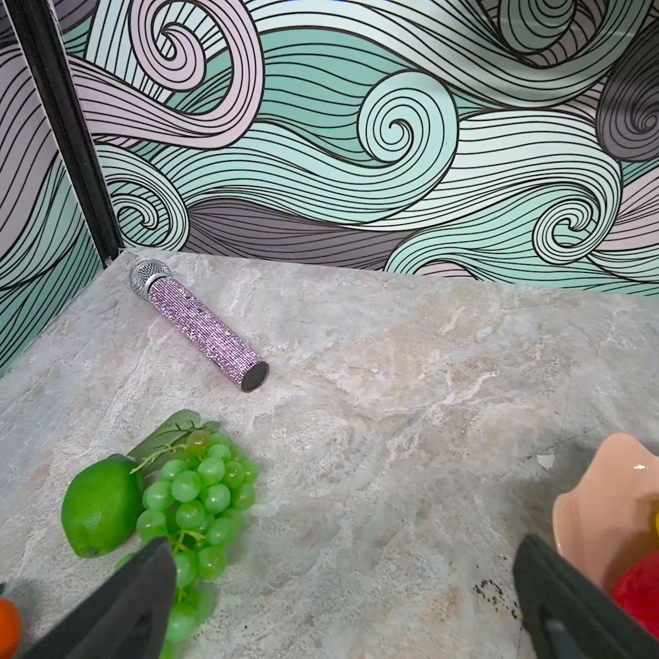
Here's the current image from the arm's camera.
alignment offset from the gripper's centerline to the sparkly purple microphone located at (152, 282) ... Left 228 mm and down 57 mm.
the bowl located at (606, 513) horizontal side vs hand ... Right.
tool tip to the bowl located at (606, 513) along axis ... 132 mm.
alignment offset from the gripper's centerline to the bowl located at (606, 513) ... Right 203 mm and down 151 mm.
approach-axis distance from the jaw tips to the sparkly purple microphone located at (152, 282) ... 372 mm.
